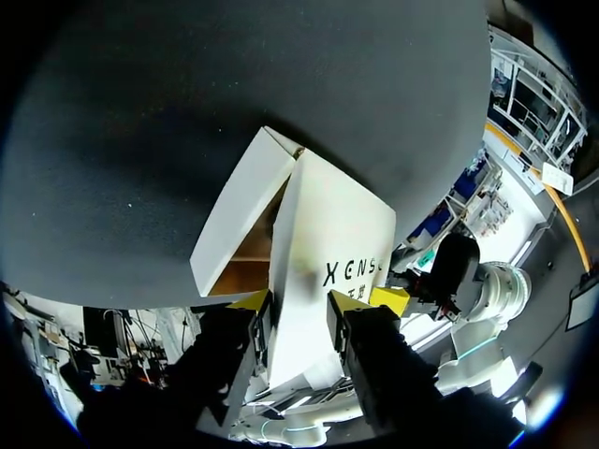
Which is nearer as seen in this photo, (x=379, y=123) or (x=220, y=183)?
(x=220, y=183)

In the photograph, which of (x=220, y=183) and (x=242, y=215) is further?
(x=220, y=183)

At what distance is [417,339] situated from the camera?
144.12 inches

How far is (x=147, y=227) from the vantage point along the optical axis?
0.117m

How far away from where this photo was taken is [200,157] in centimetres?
10.8

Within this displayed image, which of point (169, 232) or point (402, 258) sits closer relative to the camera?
point (169, 232)

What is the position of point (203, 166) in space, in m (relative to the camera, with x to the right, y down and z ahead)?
(-0.063, -0.035, 0.114)

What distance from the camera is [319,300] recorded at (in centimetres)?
10.8

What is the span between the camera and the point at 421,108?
17.3 centimetres

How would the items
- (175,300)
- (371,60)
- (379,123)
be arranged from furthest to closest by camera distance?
(175,300) → (379,123) → (371,60)

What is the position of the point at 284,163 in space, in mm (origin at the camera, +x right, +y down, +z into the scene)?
(-8, -25, 86)

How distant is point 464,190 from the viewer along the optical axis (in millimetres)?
3110

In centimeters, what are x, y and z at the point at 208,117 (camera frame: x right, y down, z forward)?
(-5.3, -5.8, 9.3)

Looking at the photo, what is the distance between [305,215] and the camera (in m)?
0.092

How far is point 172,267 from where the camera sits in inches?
6.37

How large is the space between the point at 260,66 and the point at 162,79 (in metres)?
0.055

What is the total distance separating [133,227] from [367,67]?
0.215 meters

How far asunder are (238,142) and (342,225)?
0.084m

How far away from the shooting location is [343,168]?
18.8 centimetres

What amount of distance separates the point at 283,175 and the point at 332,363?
17.569 feet

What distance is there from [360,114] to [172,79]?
14.2cm

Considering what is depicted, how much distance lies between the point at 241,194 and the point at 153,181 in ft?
0.203

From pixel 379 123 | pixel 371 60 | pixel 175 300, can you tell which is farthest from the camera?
pixel 175 300
